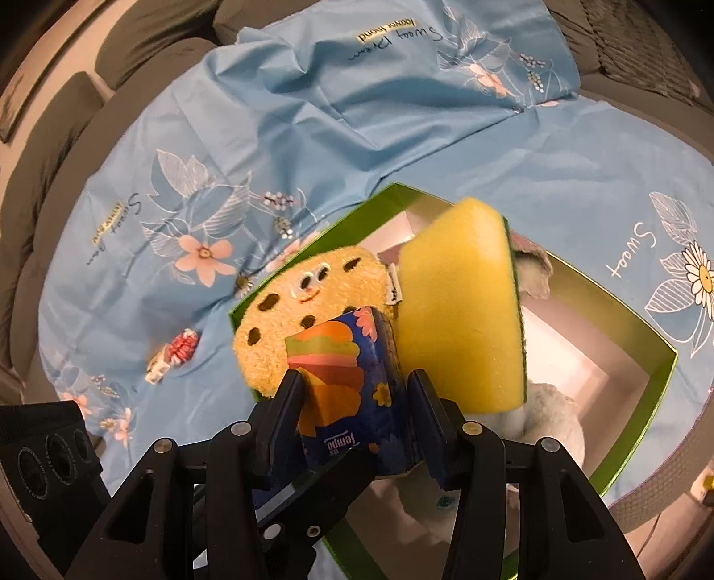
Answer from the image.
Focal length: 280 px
**I'm trying to figure out if the spot at (356, 374) or the spot at (240, 414) is closer to the camera. Which?**
spot at (356, 374)

**I'm trying to figure out if the spot at (296, 515) or the spot at (168, 219) is closer to the camera. Which?**
spot at (296, 515)

**I'm trying to figure out if the spot at (552, 291) or the spot at (389, 216) is closer to the camera. Which?**
spot at (552, 291)

